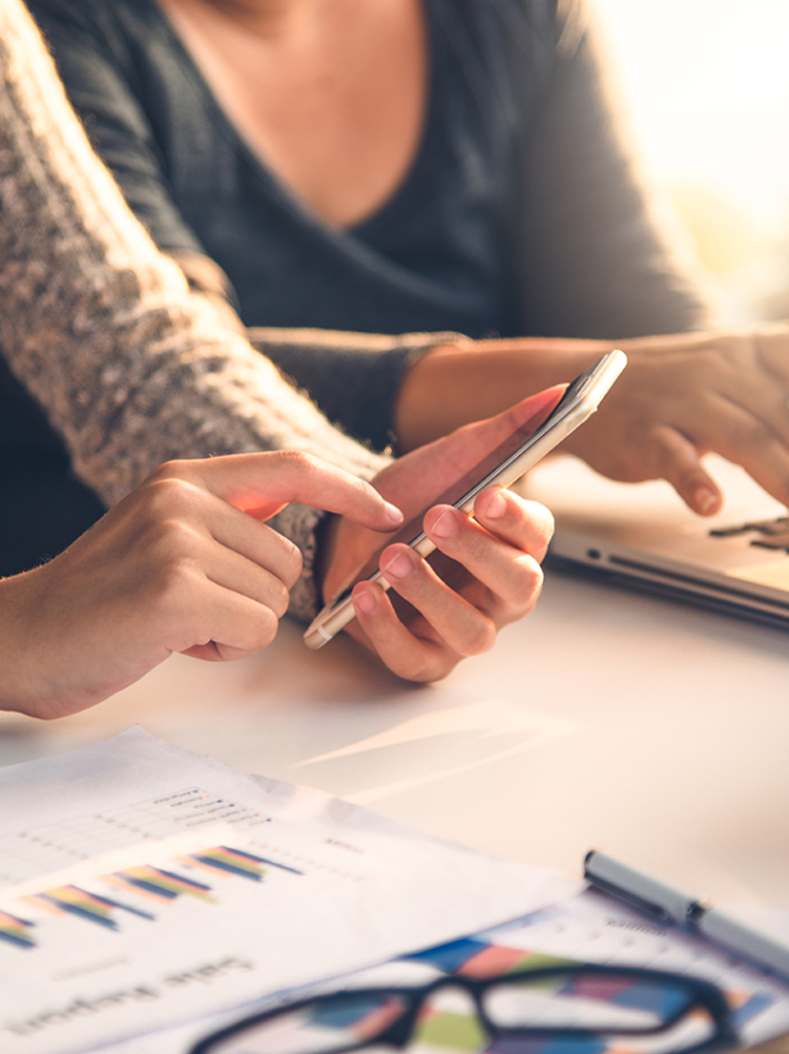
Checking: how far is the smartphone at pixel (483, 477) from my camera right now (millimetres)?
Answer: 493 mm
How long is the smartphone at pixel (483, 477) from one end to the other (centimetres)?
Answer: 14.0 cm
